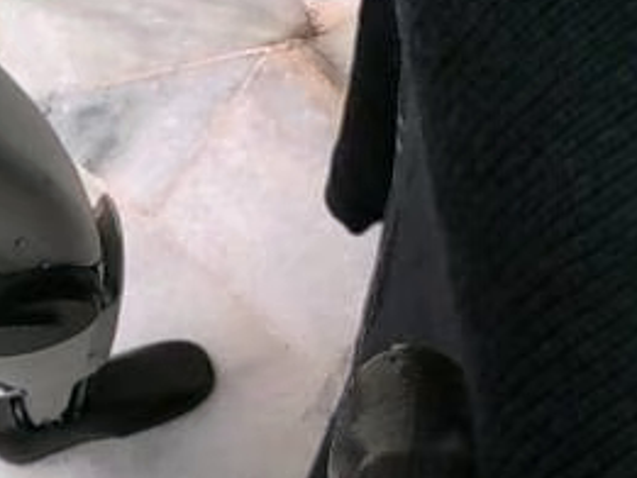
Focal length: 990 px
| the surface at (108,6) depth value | 103.6 centimeters |
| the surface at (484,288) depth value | 6.1 centimeters |
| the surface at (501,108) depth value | 6.1 centimeters |
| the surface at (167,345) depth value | 85.0 centimeters |
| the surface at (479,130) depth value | 6.1 centimeters |
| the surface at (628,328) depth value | 5.7 centimeters |
